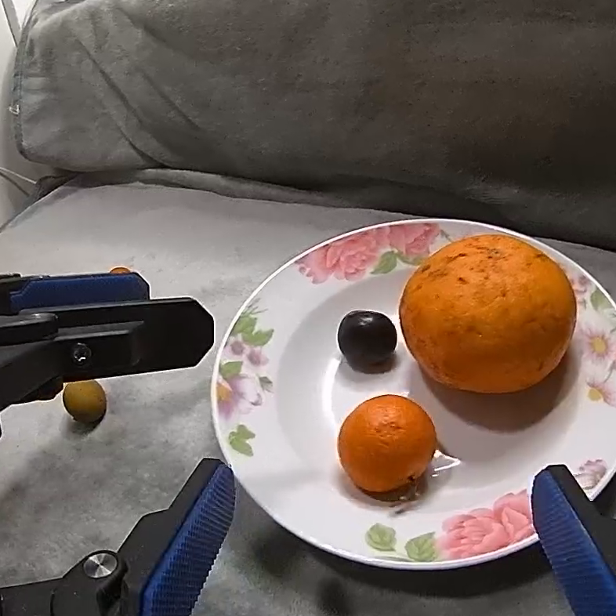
depth at the smaller orange at (386,440)	0.161 m
the smaller orange at (386,440) width (real)	0.036 m
camera-to-flowered plate distance	0.210 m
